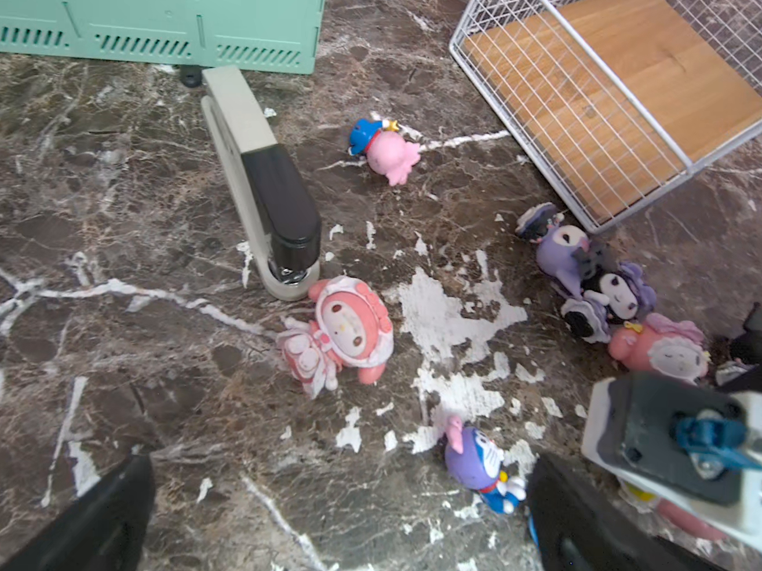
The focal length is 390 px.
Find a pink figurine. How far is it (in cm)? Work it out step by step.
Pixel: (350, 335)
Edge pixels: (280, 348), (390, 321)
Apparent size = √((390 − 280)² + (348 − 321)²) = 113 px
True size ≈ 6.0 cm
Distance from the camera = focal length × true size ÷ apparent size = 390 × 6.0 ÷ 113 = 20.7 cm
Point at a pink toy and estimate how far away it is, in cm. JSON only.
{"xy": [659, 345], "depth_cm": 24.2}
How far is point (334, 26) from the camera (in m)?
0.341
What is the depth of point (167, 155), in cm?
26.3
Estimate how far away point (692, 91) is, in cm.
38.6
